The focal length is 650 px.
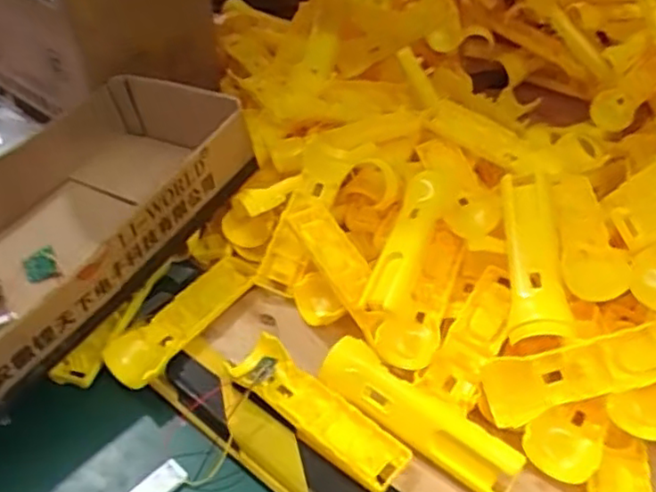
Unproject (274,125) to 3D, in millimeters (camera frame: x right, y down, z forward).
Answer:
(-61, -137, 735)

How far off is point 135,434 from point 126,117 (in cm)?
37.6

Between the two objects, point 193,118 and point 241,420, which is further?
point 193,118

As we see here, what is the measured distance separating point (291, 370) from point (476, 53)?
24.67 inches

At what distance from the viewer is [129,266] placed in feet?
1.851

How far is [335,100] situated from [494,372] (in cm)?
37.8

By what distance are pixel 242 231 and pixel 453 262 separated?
0.211 m

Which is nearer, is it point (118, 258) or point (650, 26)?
point (118, 258)

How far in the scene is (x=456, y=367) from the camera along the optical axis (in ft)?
1.744

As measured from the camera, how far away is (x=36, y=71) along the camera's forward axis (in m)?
0.770

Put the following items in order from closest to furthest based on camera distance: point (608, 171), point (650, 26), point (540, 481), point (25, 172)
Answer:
point (540, 481)
point (25, 172)
point (608, 171)
point (650, 26)

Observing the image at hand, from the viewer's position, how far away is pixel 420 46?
87.0cm

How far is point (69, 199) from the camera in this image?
27.05 inches

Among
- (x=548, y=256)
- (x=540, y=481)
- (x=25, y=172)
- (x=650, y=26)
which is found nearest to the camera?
(x=540, y=481)

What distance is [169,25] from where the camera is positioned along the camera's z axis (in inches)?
29.85

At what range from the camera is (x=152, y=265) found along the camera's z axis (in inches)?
23.57

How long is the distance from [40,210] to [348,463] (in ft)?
1.401

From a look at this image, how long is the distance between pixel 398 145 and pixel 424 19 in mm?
227

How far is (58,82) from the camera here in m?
0.761

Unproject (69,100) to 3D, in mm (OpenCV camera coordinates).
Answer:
(-318, -179, 787)

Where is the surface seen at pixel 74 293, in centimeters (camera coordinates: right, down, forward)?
(-20.0, 3.8, 50.4)

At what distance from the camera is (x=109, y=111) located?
730mm

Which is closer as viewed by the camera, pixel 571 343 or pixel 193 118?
pixel 571 343
